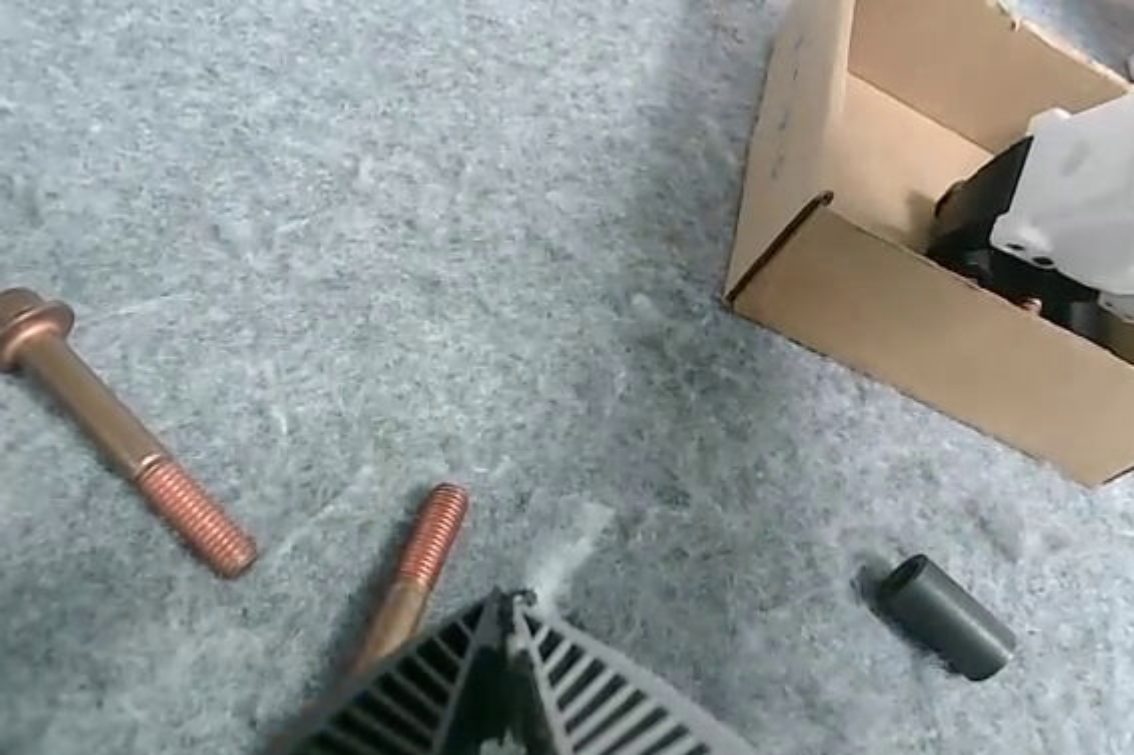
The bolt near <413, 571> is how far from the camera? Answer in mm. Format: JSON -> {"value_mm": 198}
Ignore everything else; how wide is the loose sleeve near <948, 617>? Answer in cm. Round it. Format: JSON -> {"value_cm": 2}
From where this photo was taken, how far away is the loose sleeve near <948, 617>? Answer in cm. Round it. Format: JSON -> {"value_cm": 24}
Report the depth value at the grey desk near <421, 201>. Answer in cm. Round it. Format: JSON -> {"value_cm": 26}
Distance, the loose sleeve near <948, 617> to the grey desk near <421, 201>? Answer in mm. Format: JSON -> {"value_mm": 185}
